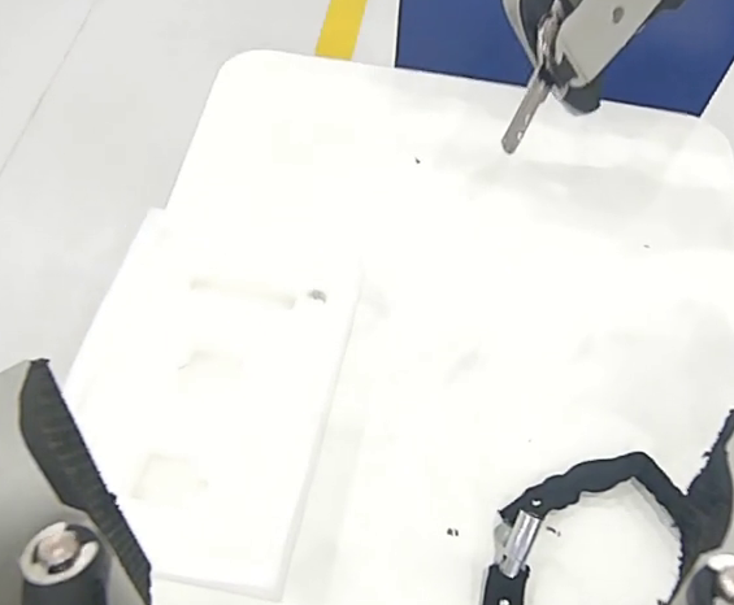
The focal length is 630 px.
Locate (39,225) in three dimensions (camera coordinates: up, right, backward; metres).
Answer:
(0.164, -0.702, -1.387)

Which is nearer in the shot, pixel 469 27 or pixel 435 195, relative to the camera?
pixel 435 195

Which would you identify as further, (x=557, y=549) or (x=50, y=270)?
(x=50, y=270)

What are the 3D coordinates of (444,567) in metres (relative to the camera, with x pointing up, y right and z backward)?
(-0.201, 0.059, -0.450)

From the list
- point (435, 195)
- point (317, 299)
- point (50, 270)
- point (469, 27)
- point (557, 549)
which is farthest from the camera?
point (50, 270)

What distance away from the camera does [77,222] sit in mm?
1391

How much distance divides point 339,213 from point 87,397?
294 millimetres

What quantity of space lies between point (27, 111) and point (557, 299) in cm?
147.2

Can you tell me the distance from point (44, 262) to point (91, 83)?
1.793ft

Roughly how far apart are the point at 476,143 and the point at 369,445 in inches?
14.57

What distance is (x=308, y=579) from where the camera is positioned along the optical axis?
0.44 metres

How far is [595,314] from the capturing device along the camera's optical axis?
58.2cm

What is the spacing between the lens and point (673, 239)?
2.089 ft

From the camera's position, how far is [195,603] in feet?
1.42

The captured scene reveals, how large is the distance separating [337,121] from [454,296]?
25.4cm

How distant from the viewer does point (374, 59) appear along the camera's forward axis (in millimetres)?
1717

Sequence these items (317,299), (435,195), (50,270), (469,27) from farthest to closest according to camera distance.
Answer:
1. (50,270)
2. (469,27)
3. (435,195)
4. (317,299)

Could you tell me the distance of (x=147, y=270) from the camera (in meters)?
0.55

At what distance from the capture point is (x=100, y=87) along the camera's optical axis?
1623 mm

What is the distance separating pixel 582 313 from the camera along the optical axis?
582 mm

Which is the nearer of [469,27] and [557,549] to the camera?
[557,549]

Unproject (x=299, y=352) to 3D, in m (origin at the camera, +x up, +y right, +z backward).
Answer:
(-0.041, -0.055, -0.510)

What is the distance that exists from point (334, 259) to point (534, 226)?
0.21m
